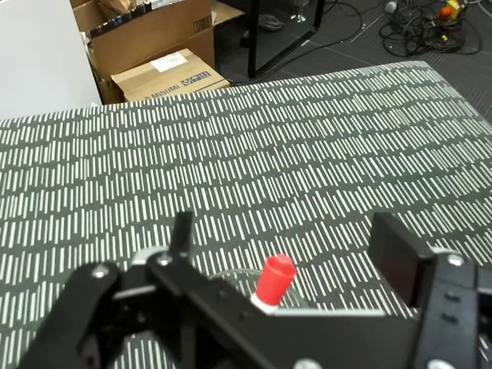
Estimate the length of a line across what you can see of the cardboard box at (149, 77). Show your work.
Real span: about 29.3 cm
Edge pixels: (115, 83), (210, 67)
Apparent span = sqrt((210 - 115)^2 + (83 - 67)^2) = 96 px
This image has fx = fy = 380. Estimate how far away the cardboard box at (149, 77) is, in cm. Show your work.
Distance from the camera = focal length * real span / apparent span = 380 * 29.3 / 96 = 116.0 cm
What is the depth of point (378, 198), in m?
0.372
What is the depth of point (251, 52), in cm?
142.0
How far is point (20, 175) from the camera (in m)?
0.401
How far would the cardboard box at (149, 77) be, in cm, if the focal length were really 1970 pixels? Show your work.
Distance from the camera = focal length * real span / apparent span = 1970 * 29.3 / 96 = 601.3 cm
